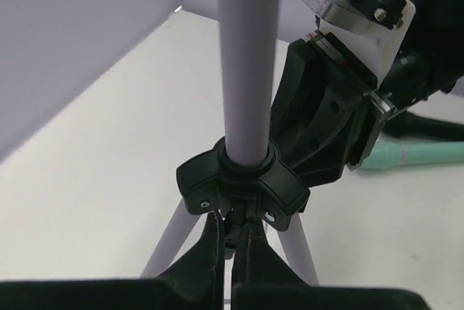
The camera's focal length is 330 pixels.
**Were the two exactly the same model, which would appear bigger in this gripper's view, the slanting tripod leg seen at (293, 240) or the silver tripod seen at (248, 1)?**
the silver tripod

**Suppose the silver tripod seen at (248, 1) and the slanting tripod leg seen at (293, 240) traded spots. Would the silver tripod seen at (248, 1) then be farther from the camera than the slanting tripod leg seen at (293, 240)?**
yes

